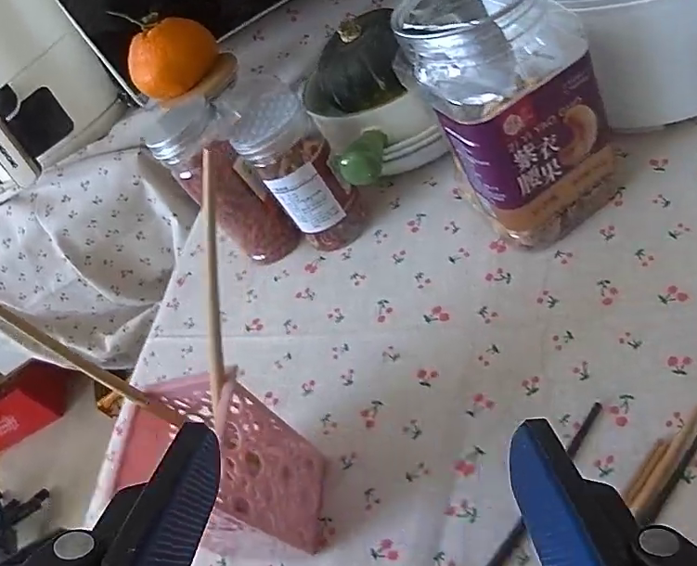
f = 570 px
(1) Which is further into the scene, the basket at (263, 482) or the spot at pixel (239, 321)?
Solution: the spot at pixel (239, 321)
(2) the camera and the spot at pixel (613, 45) less than 44 centimetres apart?
Solution: yes
(3) does the spot at pixel (68, 303) exceed 40 centimetres in distance from the camera
Solution: yes
(4) distance from camera to the spot at pixel (609, 186)?
Solution: 34.4 centimetres
(5) Tell me: the spot at pixel (552, 147) or the spot at pixel (219, 419), which is nearer the camera?
Solution: the spot at pixel (219, 419)
(6) The spot at pixel (239, 321) from the basket at (263, 482), distance?
Solution: 19.4 centimetres
